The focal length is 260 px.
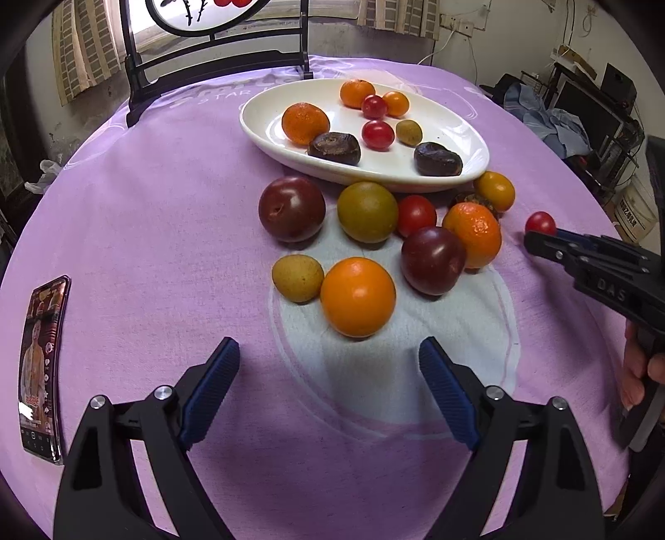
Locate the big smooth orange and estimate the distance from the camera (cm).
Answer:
(357, 297), 11.1 cm

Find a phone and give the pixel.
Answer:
[42,366]

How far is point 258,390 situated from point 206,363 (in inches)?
1.41

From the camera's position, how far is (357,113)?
0.886ft

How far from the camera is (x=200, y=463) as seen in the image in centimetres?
8.9

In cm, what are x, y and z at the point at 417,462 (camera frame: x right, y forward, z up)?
(4.3, 9.4, -9.2)

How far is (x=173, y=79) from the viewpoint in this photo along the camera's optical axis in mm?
321

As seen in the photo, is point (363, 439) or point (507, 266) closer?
point (363, 439)

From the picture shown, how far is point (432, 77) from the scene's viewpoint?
0.42m

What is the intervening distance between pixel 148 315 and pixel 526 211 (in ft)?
1.10

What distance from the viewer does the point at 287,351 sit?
4.93 inches

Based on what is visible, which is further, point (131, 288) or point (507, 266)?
point (507, 266)

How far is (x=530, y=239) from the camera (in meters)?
0.15

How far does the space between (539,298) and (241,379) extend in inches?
8.27

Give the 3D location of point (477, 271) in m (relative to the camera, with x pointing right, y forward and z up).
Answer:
(0.104, 0.157, 0.002)

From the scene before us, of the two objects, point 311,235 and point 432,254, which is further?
point 311,235

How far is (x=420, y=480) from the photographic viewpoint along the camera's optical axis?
0.09 m

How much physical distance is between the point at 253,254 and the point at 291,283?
0.04 meters

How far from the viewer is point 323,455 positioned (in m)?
0.10
